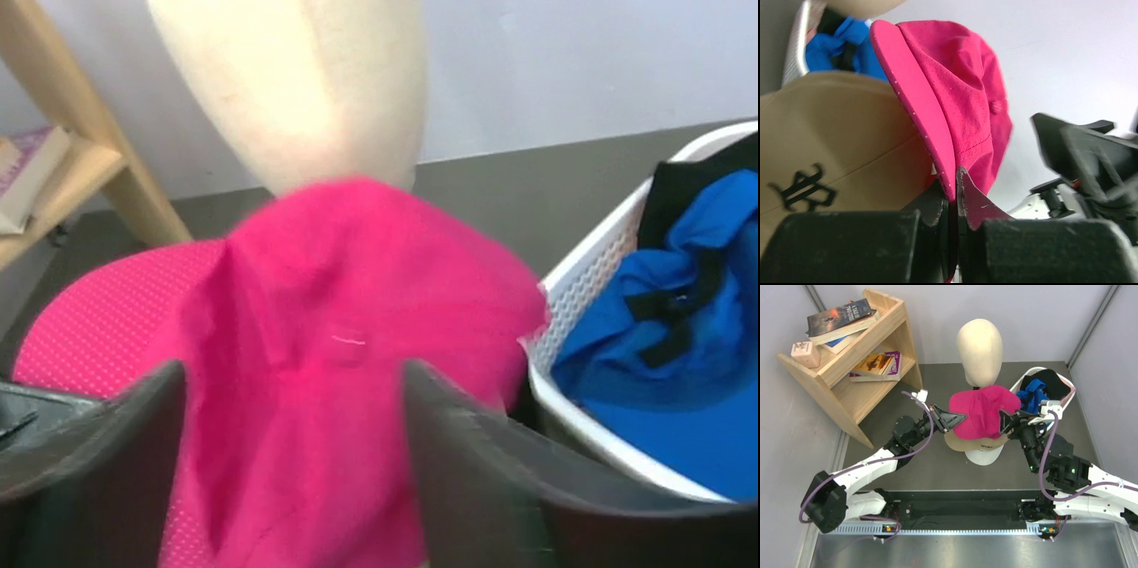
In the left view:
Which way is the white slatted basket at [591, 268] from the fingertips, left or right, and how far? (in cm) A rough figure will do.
right by 25
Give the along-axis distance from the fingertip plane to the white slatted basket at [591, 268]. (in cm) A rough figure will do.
25
